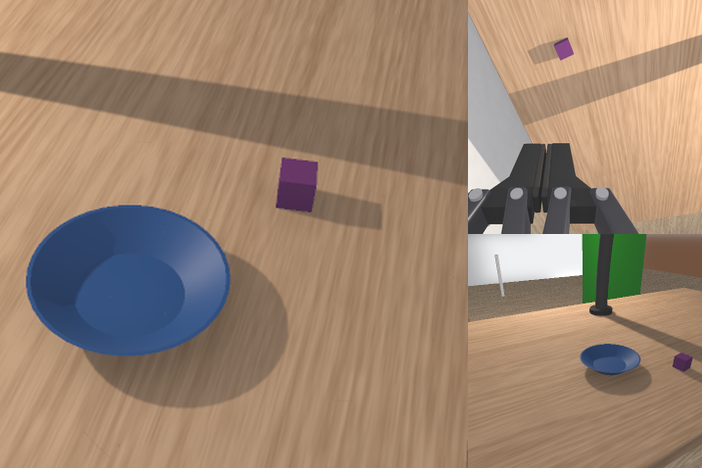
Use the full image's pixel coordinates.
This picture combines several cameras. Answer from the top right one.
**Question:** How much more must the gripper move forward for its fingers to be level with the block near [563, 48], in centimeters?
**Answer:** about 28.0 centimeters

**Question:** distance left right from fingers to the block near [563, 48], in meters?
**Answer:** 0.010 meters to the right

